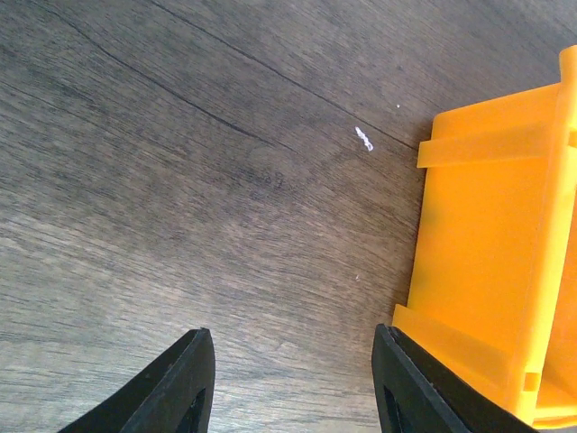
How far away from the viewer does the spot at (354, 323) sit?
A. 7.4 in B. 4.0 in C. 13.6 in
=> A
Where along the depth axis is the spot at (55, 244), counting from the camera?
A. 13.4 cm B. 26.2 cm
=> A
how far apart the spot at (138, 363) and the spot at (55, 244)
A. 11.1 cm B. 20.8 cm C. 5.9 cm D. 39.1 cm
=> C
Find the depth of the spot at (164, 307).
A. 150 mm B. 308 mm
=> A
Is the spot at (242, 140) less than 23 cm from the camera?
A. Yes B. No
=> A
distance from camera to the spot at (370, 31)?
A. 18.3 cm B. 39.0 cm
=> A
